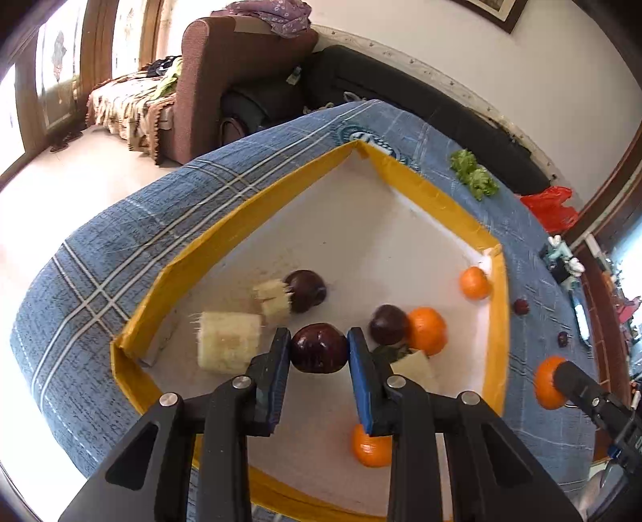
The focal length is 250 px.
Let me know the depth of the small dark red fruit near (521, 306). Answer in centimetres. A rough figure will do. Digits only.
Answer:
25
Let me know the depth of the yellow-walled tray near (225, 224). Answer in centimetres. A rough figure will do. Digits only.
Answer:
14
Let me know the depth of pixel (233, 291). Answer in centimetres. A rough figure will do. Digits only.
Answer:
15
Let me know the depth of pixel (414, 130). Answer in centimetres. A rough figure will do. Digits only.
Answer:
48
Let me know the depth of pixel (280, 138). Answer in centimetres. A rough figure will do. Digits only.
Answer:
28
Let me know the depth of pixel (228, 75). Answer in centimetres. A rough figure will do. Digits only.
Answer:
88
